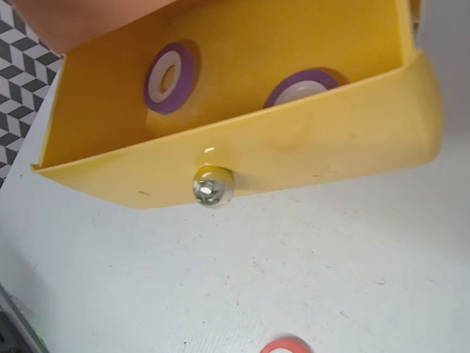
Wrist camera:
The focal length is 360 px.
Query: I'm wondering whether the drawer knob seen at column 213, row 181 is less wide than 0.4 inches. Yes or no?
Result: No.
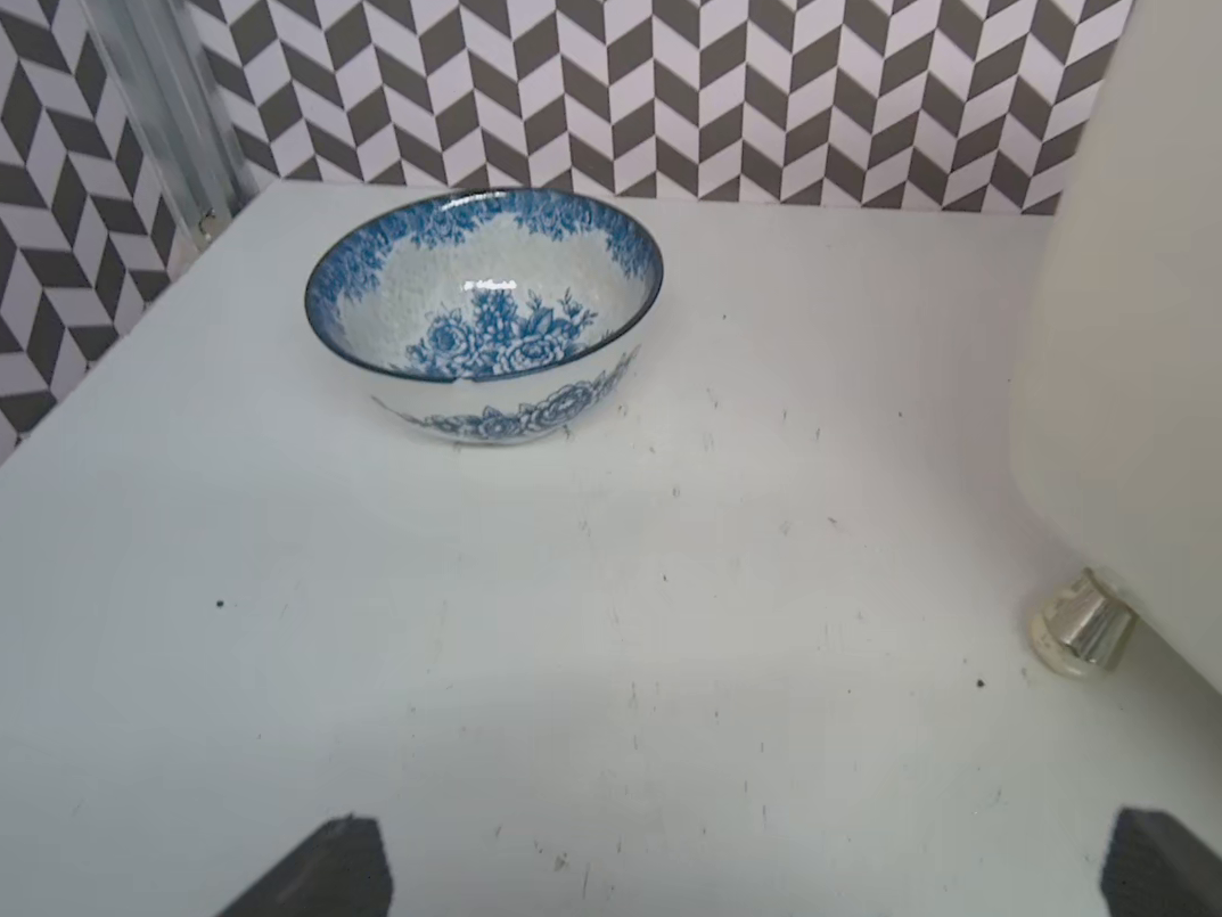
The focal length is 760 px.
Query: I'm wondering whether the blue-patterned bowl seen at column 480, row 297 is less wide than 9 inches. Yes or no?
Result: Yes.
